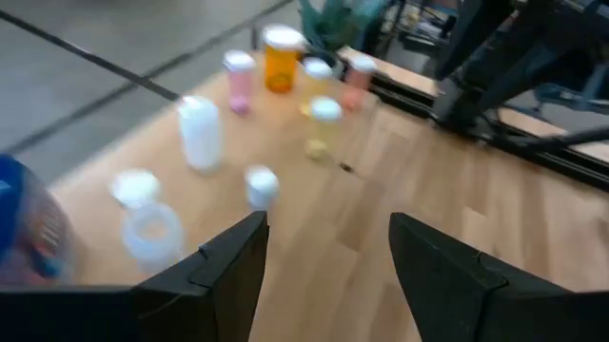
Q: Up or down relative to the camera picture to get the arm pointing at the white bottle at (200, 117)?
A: In the picture, up.
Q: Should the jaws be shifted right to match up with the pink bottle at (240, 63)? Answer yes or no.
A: No.
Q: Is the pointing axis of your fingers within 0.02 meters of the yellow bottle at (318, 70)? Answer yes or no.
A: No.
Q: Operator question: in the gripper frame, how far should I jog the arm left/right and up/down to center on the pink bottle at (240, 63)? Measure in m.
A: Aligning the claw with the pink bottle at (240, 63) in the tool frame takes 0.079 meters to the left and 0.054 meters up.
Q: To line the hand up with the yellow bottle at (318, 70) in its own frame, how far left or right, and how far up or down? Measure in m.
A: The gripper should go 0.001 meters to the right and 0.047 meters up.
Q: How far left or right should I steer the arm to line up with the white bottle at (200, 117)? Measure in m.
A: I'd say 0.100 meters to the left.
